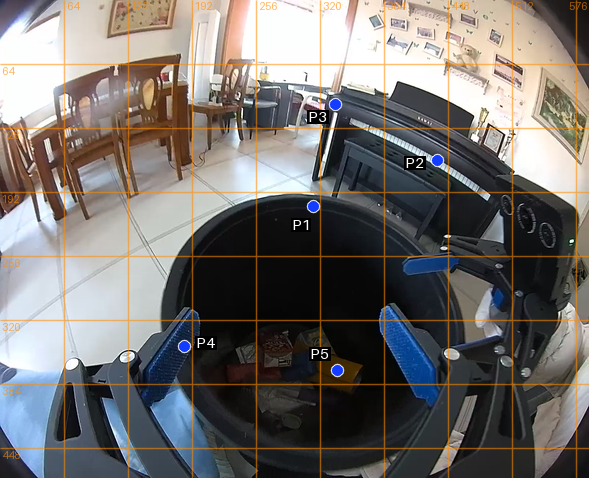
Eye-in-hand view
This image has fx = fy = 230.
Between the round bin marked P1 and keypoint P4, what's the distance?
23.6 centimeters.

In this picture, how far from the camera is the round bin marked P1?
28.8 centimeters.

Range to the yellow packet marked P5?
32.8 centimeters.

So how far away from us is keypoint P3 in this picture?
137.7 centimeters.

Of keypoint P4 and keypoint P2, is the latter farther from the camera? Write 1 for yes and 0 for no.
1

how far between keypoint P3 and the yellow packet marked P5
162.7 centimeters.

